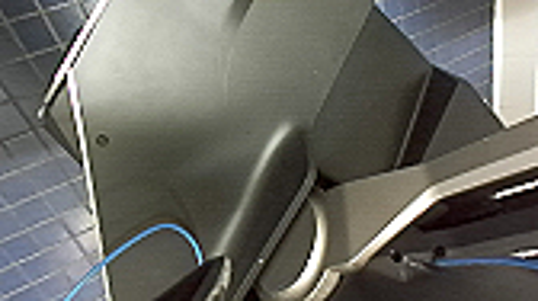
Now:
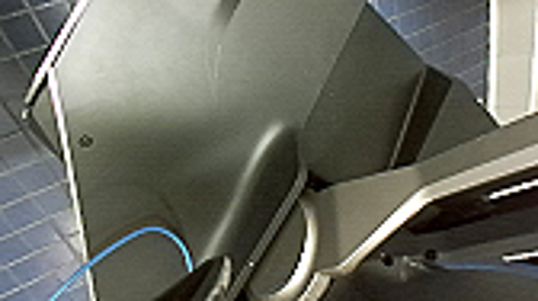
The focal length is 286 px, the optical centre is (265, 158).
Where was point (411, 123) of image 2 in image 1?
[417, 122]
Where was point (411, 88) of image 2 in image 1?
[417, 87]
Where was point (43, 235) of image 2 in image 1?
[53, 232]
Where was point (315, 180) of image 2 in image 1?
[324, 179]
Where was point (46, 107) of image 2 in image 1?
[65, 106]
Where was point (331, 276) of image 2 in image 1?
[341, 273]
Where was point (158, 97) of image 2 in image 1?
[172, 97]
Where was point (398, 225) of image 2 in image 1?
[408, 222]
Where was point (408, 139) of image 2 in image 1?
[414, 138]
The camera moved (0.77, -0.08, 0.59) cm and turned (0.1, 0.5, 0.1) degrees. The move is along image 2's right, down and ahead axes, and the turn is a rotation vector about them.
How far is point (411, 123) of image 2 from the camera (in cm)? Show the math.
Match in image 1: (417, 122)
Lens distortion: small
Without the rotation = (417, 122) rotated by (-0.1, -0.5, -0.1) degrees = (414, 122)
Parallax in x = 414 - 411 = 3 px, too small to triangulate
Depth ≈ 42.4 cm
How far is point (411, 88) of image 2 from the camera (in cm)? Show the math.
Match in image 1: (417, 87)
Lens distortion: small
Without the rotation = (417, 87) rotated by (-0.1, -0.5, -0.1) degrees = (414, 88)
Parallax in x = 414 - 411 = 3 px, too small to triangulate
Depth ≈ 43.1 cm
